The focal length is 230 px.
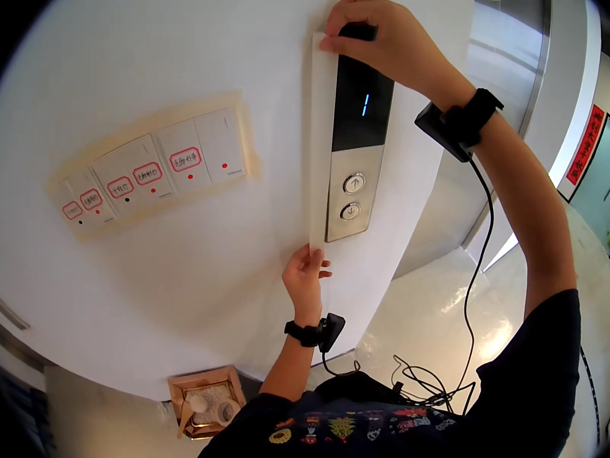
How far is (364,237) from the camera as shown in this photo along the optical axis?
17.70 inches

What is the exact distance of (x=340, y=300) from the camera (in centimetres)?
63.4

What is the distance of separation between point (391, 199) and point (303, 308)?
0.237 meters

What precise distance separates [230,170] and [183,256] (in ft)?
0.540

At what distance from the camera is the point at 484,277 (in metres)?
1.826

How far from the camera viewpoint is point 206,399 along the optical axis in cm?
66.5

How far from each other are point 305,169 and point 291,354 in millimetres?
280

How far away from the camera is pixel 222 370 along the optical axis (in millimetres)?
720

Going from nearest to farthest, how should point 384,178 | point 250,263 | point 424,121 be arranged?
point 424,121 → point 384,178 → point 250,263

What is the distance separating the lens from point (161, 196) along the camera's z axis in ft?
0.747

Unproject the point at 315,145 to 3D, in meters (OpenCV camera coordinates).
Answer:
(0.010, -0.092, 0.247)

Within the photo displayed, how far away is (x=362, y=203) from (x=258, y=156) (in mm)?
187

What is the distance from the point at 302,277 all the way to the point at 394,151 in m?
0.237

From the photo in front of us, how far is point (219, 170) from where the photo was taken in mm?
238

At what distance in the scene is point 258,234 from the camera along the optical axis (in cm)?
34.5

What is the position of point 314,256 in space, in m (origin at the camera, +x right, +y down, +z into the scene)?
(0.016, 0.046, 0.382)

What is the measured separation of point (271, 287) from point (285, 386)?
19.6cm

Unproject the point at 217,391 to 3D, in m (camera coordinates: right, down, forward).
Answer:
(-0.355, 0.631, 0.707)

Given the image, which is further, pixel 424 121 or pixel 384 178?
pixel 384 178

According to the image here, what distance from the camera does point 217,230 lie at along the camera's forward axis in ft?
1.014

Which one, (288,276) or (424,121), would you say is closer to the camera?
(424,121)

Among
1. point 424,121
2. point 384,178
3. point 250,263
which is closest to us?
point 424,121
